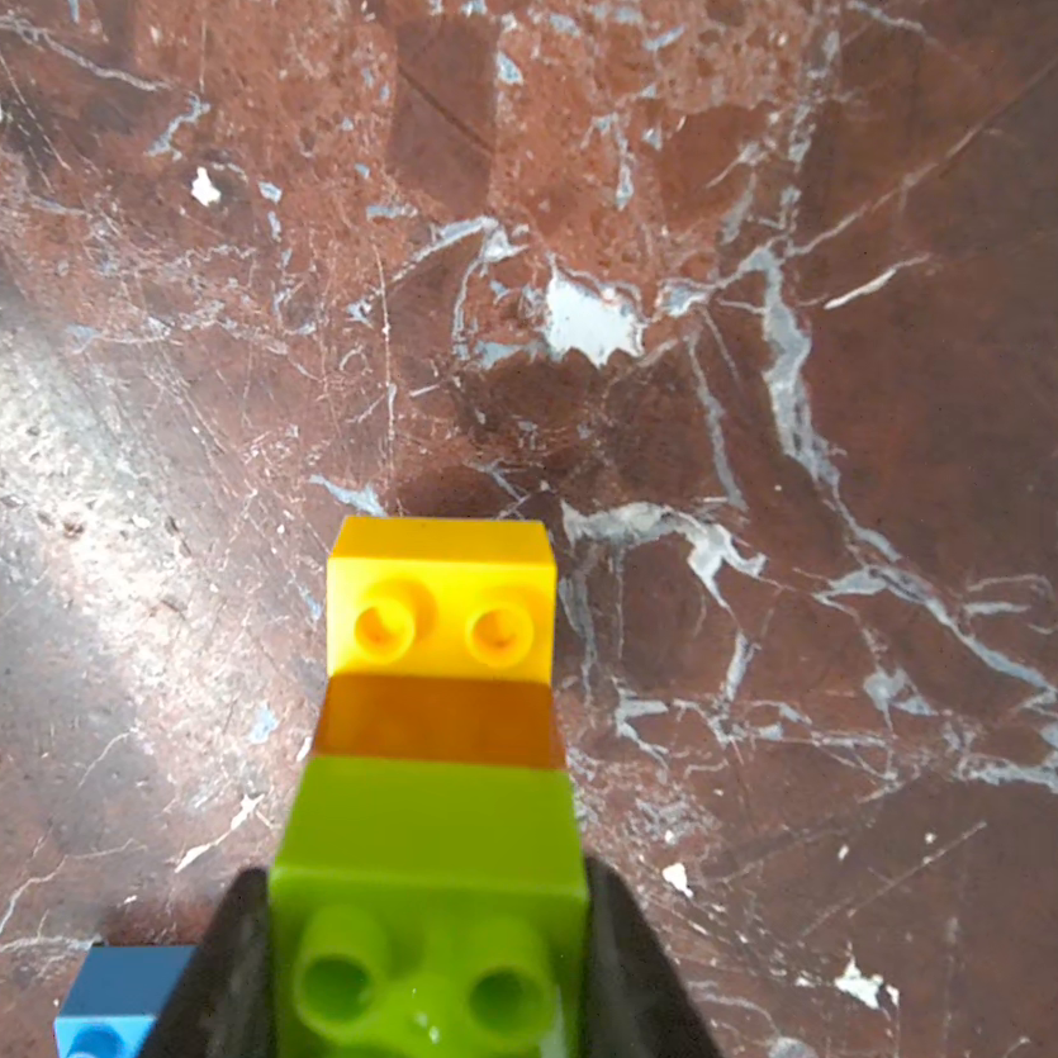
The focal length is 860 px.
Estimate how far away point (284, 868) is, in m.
0.087
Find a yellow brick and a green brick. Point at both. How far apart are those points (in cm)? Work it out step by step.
Yellow brick: pixel (442, 592), depth ≈ 12.2 cm
Green brick: pixel (426, 872), depth ≈ 8.6 cm
Gap in the image plane ≈ 1.9 cm
Depth gap = 12.2 - 8.6 = 3.6 cm
Straight-line distance = √(gap in the image plane² + depth gap²) = √(1.9² + 3.6²) = 4.1 cm
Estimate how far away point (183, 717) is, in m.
0.189
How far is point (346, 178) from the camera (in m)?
0.164
